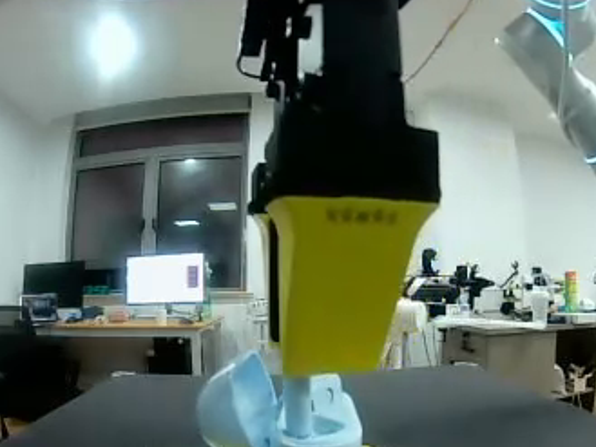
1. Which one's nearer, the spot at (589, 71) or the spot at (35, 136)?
the spot at (589, 71)
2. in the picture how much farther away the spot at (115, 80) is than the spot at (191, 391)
approx. 2.06 meters
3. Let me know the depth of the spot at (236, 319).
approx. 2.55 meters
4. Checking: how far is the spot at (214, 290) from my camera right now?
approx. 2.75 meters
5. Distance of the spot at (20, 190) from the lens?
approx. 2.49 meters
